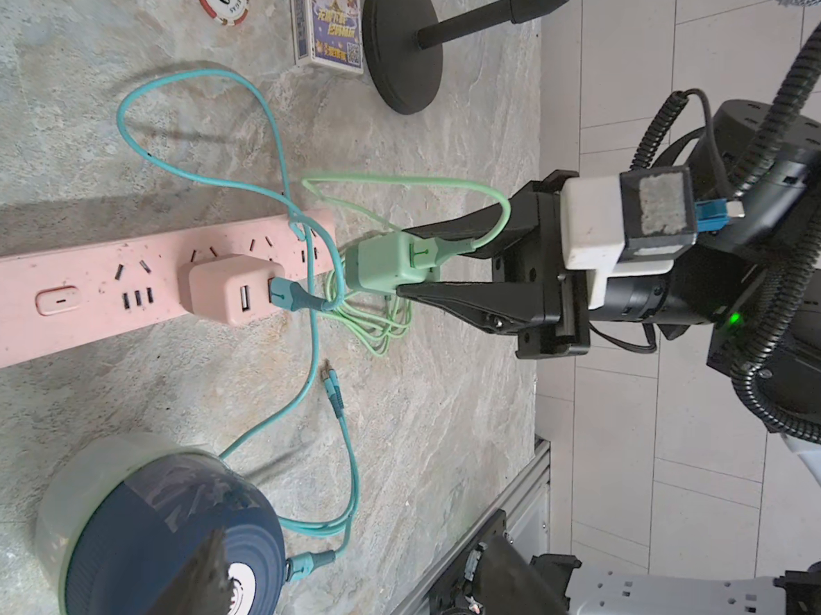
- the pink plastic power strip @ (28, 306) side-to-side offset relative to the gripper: Left by 14.4cm
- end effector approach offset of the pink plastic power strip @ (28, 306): 11.6cm
